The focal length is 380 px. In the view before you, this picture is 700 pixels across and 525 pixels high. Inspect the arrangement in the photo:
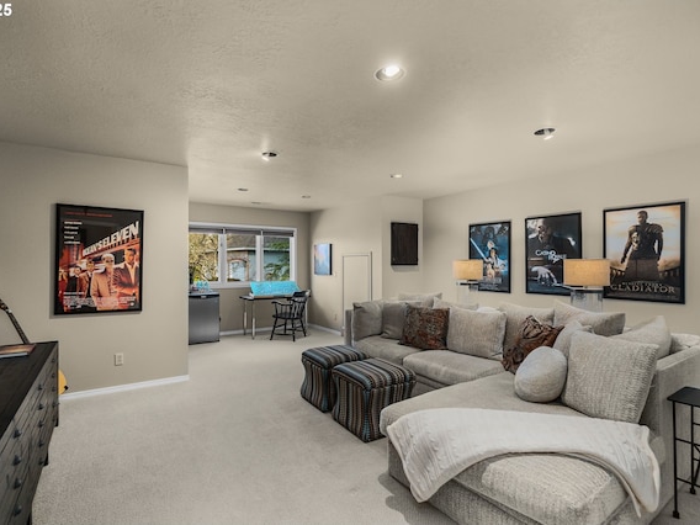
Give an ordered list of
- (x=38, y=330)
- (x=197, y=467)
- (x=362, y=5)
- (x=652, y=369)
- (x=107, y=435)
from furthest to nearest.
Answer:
1. (x=38, y=330)
2. (x=107, y=435)
3. (x=197, y=467)
4. (x=652, y=369)
5. (x=362, y=5)

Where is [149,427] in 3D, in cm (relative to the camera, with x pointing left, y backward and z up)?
(169, -320, -139)

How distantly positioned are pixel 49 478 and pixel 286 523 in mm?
1628

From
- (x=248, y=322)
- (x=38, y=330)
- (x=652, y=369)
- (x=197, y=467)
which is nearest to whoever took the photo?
(x=652, y=369)

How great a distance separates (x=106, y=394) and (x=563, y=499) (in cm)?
419

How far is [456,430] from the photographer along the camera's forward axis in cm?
192

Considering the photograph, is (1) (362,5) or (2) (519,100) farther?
(2) (519,100)

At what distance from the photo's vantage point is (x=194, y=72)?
225 centimetres

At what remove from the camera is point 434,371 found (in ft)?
10.9

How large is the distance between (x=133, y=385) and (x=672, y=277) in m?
5.72

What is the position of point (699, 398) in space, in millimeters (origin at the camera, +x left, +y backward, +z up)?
(-1875, -2034, -731)

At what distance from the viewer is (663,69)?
2.23m

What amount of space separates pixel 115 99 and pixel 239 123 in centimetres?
86

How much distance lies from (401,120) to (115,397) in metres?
3.87

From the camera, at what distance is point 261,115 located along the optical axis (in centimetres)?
291

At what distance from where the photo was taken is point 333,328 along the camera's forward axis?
24.9 ft

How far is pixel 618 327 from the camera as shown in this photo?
9.02 feet

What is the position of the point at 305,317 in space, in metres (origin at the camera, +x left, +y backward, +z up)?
(0.92, -7.73, -1.12)

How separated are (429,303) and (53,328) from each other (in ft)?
12.8

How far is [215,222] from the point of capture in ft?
23.7

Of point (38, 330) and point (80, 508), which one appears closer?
point (80, 508)

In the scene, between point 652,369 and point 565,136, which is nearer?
point 652,369

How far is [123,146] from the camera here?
3616mm
